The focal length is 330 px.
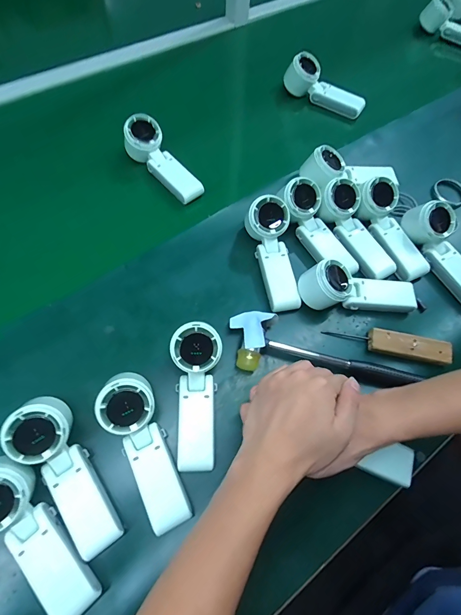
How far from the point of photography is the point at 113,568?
32.8cm

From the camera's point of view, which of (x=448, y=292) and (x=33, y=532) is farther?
(x=448, y=292)

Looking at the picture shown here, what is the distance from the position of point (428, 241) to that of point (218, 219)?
1.032ft

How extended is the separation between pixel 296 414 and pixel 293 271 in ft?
0.76

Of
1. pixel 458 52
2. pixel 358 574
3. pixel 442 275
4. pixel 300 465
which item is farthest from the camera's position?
pixel 458 52

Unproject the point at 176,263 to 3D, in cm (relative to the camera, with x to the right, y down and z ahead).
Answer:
(-8.0, -6.4, 47.9)

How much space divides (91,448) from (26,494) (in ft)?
0.24

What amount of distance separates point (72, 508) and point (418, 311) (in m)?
0.49

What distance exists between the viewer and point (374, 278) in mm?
475

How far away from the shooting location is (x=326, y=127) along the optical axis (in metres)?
0.67

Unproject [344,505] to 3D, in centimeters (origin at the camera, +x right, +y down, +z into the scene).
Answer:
(15.1, 26.2, 43.4)

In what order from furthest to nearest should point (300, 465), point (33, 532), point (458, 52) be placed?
point (458, 52) > point (33, 532) > point (300, 465)

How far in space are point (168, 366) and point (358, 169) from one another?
437mm

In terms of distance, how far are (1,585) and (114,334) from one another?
0.882 feet

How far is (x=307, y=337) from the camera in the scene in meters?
0.45

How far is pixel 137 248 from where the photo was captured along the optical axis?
1.604ft

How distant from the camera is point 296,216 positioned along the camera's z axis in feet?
1.57

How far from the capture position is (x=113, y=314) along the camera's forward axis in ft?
1.43

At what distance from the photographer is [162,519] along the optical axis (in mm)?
333

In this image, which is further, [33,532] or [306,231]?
[306,231]

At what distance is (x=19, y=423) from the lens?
1.066 ft

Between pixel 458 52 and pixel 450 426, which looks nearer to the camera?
pixel 450 426

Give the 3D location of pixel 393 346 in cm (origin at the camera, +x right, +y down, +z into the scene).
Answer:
(21.4, 5.1, 42.8)
